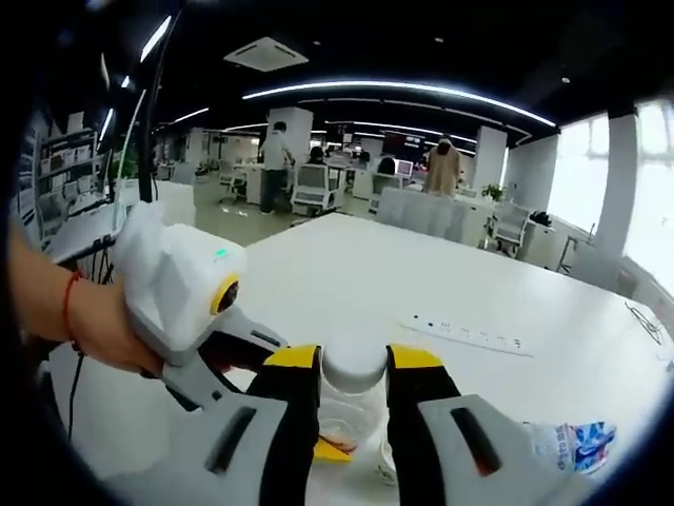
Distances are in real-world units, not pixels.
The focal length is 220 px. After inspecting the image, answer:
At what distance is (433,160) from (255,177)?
314.3cm

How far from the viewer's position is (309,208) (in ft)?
10.151

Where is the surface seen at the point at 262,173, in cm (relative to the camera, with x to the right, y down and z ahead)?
(-144.0, -118.4, 338.7)

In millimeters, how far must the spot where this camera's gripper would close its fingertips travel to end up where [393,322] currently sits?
275

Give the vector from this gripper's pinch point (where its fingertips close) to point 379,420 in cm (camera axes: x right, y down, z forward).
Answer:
(2.5, 15.1, 7.1)

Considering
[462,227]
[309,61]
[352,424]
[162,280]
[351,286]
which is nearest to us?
[162,280]

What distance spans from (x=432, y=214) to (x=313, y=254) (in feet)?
2.162

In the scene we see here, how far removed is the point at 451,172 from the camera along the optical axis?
219.6 centimetres

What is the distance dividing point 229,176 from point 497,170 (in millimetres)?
6310

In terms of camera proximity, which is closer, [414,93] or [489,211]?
[489,211]

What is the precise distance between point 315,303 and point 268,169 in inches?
136.32

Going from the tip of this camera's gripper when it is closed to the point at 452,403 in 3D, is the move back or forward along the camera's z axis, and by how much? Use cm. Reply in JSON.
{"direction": "back", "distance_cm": 7.6}

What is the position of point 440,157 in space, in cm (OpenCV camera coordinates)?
(100.8, -95.4, 217.2)

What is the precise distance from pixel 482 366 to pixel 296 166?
2876 millimetres

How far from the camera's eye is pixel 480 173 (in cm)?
468.1

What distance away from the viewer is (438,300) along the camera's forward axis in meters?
0.455

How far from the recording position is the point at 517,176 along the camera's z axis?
4362 millimetres

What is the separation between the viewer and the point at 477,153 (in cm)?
456.4

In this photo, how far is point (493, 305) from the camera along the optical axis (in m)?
0.445

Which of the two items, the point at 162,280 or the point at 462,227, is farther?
the point at 462,227

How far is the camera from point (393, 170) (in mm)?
2634

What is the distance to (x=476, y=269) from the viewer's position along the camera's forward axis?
63.8cm

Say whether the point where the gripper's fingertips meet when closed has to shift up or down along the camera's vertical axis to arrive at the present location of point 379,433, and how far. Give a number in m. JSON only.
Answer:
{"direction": "down", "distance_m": 0.158}

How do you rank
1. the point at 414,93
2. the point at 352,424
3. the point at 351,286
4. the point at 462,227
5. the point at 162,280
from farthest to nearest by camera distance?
the point at 414,93
the point at 462,227
the point at 351,286
the point at 352,424
the point at 162,280

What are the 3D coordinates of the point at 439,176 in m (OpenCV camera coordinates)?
(0.999, -0.748, 2.234)

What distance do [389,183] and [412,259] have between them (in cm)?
212.3
